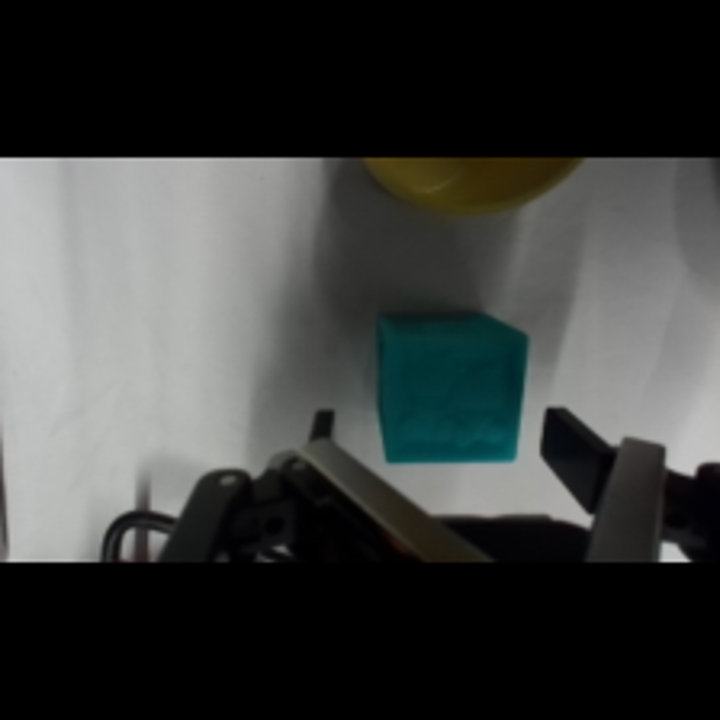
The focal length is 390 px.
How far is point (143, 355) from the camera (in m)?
0.201
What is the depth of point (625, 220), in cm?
18.9
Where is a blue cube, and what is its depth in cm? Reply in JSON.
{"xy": [451, 387], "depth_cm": 15.7}
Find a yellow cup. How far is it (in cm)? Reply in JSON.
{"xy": [454, 184], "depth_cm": 17.9}
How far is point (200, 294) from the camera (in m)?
0.193
